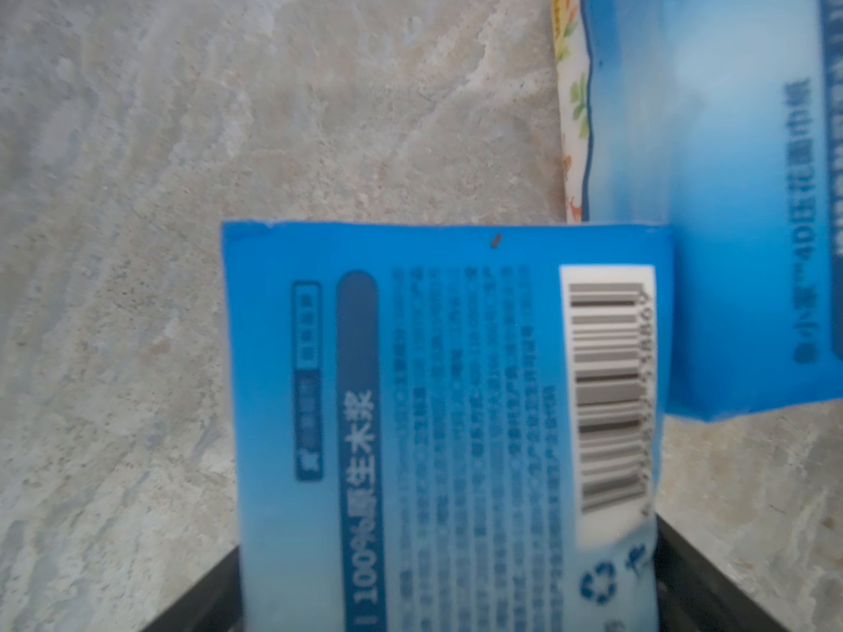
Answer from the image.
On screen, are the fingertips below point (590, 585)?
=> No.
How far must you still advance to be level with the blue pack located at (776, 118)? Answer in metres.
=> 0.017m or so.
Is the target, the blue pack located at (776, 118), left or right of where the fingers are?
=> Right!
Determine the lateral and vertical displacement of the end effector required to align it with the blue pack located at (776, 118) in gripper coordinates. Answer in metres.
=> Move the gripper 0.060m right and 0.088m up.
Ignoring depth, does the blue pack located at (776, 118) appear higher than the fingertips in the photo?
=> Yes.
